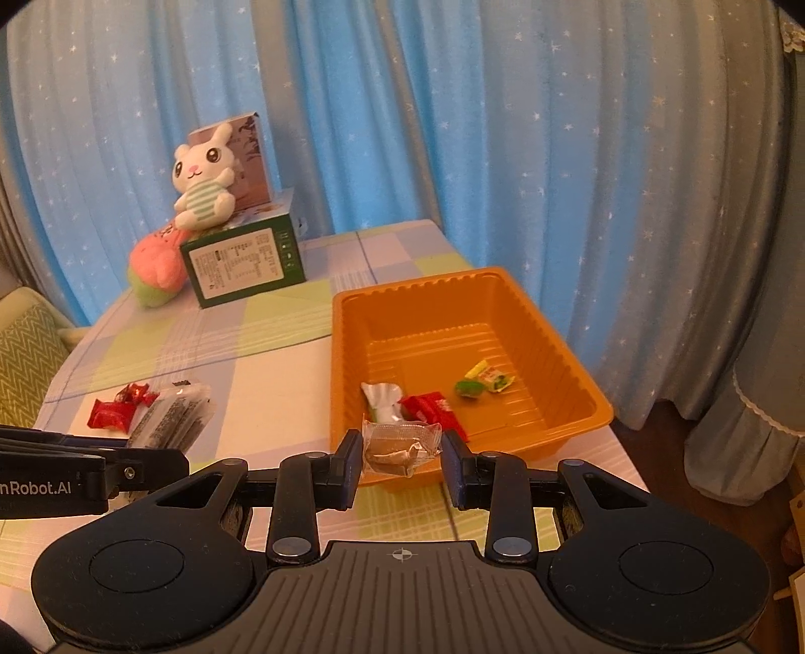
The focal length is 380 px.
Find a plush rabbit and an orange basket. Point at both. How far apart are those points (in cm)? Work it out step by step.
Plush rabbit: at (202, 169), depth ≈ 53.0 cm
Orange basket: at (415, 334), depth ≈ 48.2 cm
Difference across the image ≈ 46.2 cm
Depth difference = 53.0 - 48.2 = 4.8 cm
Distance = √(difference across the image² + depth difference²) = √(46.2² + 4.8²) = 46.4 cm
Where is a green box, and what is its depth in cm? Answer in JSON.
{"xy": [244, 257], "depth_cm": 59.2}
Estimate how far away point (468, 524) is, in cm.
27.4
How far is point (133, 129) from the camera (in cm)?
70.7
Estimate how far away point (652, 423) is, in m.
1.19
